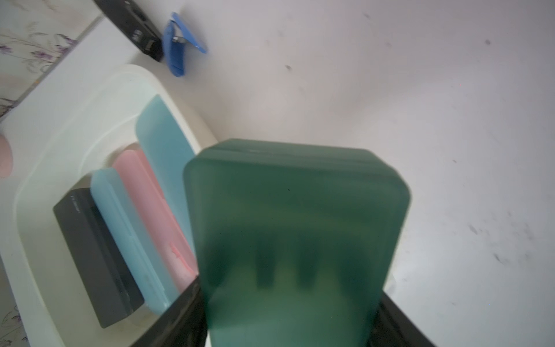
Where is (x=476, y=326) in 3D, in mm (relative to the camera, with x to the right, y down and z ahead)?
(199, 143, 193)

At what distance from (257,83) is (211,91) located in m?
0.064

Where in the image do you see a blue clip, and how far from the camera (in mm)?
(177,48), 256 mm

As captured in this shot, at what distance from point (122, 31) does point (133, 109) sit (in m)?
0.090

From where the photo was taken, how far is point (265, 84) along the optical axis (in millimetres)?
230

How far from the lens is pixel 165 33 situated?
24.4 cm

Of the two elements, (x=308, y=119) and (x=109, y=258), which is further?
(x=109, y=258)

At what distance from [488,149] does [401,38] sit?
0.125 meters

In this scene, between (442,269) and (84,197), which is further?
(84,197)

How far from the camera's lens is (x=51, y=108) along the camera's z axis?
0.350 metres

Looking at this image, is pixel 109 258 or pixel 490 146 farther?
pixel 109 258

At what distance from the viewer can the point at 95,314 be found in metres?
0.295

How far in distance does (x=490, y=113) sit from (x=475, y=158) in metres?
0.038

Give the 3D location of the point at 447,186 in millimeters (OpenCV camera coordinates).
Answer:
(165, 12, 188)

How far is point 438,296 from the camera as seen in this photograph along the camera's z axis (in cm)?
20.1

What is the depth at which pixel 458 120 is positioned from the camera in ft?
0.593

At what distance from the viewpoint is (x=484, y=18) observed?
0.168 m

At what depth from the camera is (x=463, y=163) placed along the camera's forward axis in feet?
0.600
